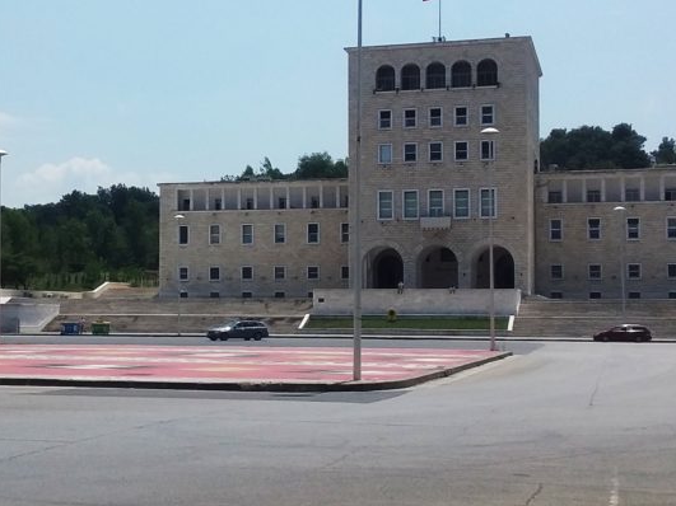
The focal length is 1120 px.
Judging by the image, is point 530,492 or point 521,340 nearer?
point 530,492

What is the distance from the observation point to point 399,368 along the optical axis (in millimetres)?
31401

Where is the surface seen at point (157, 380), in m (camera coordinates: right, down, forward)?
(-4.00, 2.83, 24.61)

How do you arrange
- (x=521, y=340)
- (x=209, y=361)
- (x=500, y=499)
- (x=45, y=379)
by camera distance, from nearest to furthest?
1. (x=500, y=499)
2. (x=45, y=379)
3. (x=209, y=361)
4. (x=521, y=340)

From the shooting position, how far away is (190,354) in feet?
134

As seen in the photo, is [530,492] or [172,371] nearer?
[530,492]

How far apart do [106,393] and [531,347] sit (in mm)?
33858

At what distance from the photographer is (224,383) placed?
23.9 metres

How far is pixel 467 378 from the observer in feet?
96.4

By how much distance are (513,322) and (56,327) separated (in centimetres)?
3127

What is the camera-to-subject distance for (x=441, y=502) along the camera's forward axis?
32.7 feet

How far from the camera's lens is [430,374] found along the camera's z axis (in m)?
28.4

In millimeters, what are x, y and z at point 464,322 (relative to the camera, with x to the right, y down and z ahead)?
(8340, 4630, 75523)

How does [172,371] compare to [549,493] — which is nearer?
[549,493]

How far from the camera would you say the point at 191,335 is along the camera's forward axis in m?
73.6

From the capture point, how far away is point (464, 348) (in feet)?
159

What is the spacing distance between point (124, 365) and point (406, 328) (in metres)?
41.4

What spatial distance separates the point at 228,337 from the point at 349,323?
55.9 feet

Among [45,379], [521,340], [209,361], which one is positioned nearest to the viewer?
[45,379]

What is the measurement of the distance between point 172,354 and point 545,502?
31971mm

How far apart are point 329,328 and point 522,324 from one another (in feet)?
41.2

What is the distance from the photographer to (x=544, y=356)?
43.4 meters

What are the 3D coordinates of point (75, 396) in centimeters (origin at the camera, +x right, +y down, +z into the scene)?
(-519, 284, 2191)
